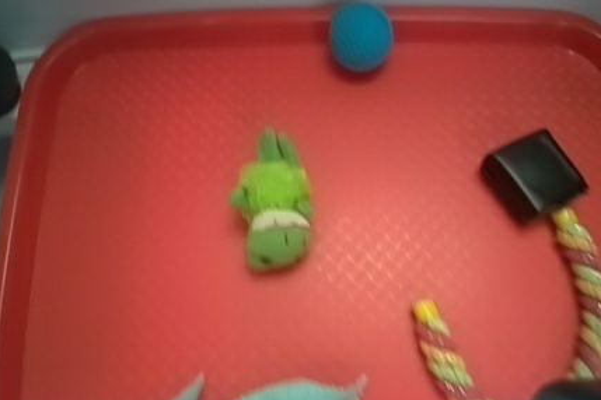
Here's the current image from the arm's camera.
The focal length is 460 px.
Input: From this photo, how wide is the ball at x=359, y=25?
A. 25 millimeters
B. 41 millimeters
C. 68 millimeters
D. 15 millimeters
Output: B. 41 millimeters
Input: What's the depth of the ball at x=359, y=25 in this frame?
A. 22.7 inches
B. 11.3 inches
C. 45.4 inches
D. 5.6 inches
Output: B. 11.3 inches
